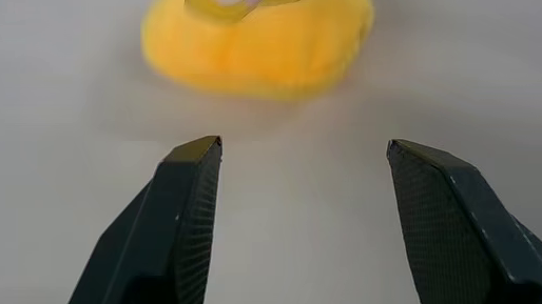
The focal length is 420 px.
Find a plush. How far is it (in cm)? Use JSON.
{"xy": [269, 24], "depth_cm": 18.0}
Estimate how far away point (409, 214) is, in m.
0.091
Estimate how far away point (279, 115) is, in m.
0.200
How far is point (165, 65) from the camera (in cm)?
20.2
